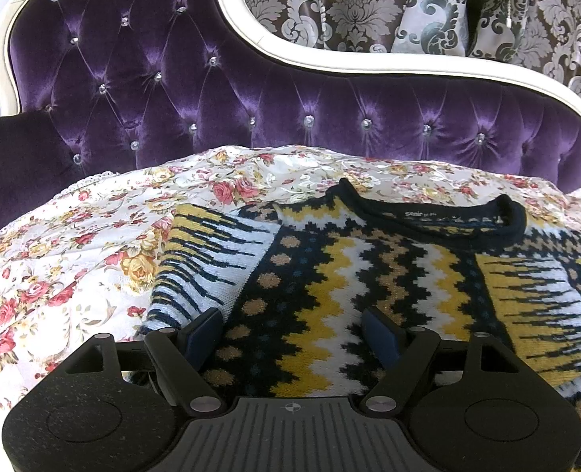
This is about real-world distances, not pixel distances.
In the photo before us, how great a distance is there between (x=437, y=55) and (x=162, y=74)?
444mm

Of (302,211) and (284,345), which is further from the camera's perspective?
(302,211)

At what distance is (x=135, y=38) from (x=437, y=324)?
1.780 feet

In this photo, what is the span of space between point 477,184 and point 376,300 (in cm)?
27.0

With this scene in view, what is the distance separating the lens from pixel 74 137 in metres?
0.374

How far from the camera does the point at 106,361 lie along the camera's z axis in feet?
0.231

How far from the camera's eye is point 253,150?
42.7cm

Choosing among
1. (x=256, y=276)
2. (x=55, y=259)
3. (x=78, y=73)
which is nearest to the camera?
(x=256, y=276)

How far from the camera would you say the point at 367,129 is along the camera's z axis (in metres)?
0.425

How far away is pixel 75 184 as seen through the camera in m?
0.377

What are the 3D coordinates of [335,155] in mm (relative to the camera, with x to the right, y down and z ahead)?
(62, -112, 397)

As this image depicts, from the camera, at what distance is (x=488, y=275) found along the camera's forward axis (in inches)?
6.16

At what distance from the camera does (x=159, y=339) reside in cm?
8.8

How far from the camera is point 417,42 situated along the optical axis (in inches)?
14.79

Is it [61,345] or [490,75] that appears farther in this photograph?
[490,75]

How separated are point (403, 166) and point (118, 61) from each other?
469mm

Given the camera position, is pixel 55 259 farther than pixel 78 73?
No

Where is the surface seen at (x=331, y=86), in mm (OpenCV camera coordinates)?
(64, -234, 420)

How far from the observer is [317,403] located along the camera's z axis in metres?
0.060

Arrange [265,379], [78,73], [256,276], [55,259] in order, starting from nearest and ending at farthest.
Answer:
1. [265,379]
2. [256,276]
3. [55,259]
4. [78,73]

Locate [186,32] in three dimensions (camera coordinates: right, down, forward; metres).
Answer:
(-0.169, -0.336, 0.381)

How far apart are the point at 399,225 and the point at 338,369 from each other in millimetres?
139

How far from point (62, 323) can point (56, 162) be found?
0.380 meters
